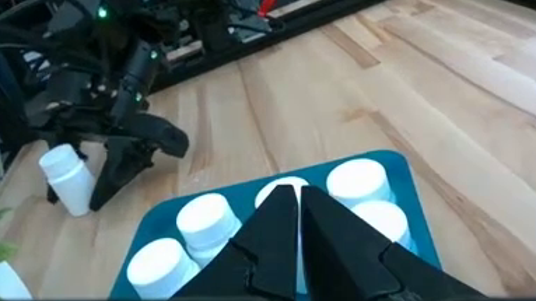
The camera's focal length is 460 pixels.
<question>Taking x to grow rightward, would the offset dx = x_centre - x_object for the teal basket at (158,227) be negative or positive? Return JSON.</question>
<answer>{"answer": "positive"}</answer>
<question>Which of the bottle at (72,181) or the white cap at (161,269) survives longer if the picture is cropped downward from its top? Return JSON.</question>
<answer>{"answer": "the white cap"}</answer>
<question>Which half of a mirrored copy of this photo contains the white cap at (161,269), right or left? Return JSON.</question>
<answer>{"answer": "right"}</answer>
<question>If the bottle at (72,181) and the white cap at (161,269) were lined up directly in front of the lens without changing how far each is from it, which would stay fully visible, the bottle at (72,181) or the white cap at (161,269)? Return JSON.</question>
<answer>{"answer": "the white cap"}</answer>
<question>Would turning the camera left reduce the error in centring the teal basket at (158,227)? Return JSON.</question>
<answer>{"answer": "yes"}</answer>
